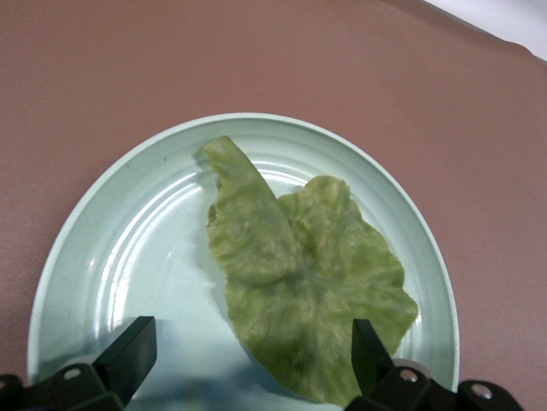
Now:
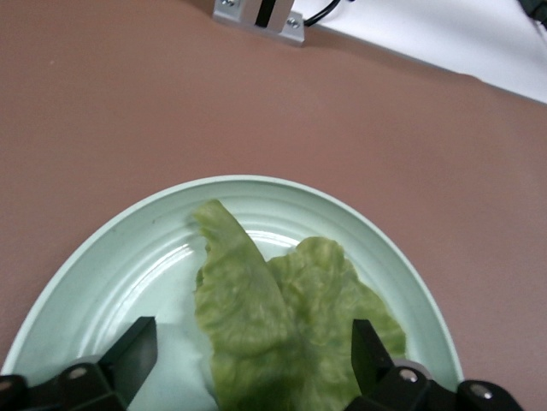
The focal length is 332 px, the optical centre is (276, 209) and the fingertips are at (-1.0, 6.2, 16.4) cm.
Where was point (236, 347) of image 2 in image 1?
[248, 277]
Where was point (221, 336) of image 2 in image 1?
[234, 266]
